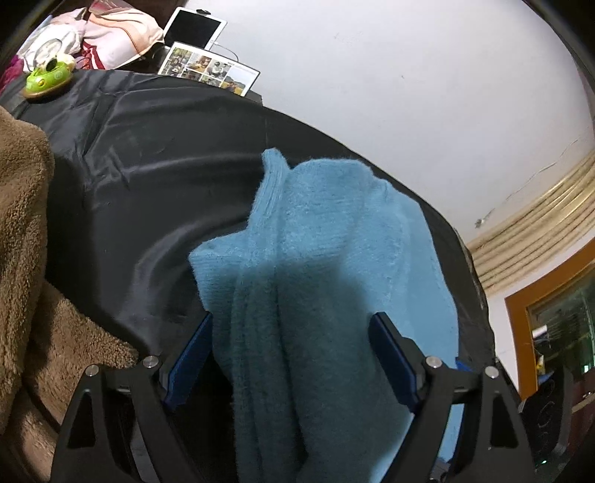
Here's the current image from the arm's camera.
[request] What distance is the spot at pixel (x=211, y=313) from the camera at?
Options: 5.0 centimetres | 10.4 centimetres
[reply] 10.4 centimetres
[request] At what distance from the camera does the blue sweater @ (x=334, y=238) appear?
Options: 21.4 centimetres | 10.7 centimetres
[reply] 10.7 centimetres
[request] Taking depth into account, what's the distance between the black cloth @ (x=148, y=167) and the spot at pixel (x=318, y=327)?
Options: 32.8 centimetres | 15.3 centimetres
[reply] 15.3 centimetres
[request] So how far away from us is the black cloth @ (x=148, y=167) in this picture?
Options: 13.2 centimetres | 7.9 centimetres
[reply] 13.2 centimetres
